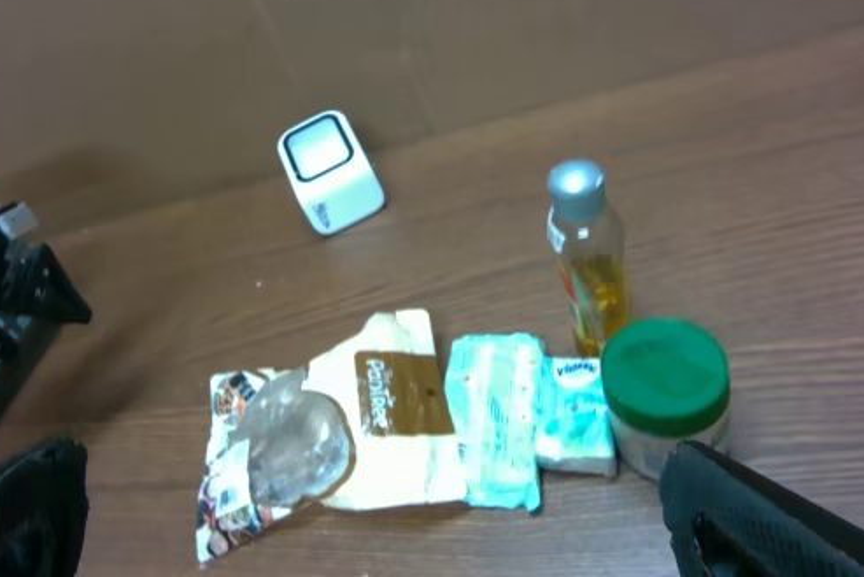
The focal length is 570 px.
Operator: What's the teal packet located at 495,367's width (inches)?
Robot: roughly 2.3 inches
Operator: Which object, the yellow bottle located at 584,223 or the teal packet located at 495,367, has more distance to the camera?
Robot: Looks like the teal packet.
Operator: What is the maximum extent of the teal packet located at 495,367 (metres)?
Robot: Around 0.118 metres long.
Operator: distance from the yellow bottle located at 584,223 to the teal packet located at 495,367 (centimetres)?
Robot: Roughly 13.5 centimetres.
